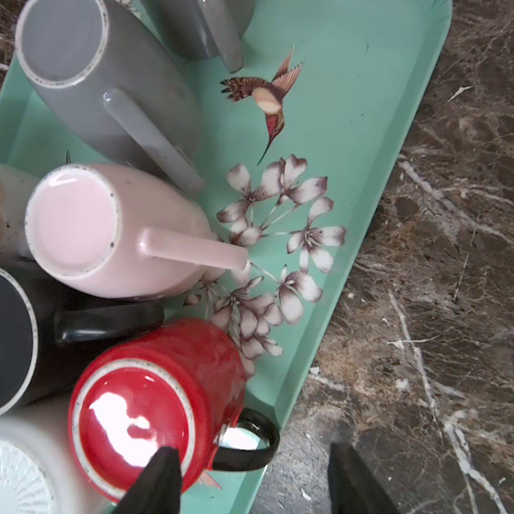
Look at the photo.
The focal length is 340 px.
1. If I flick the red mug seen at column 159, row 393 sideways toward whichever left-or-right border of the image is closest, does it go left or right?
left
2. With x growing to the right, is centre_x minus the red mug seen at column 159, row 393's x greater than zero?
yes
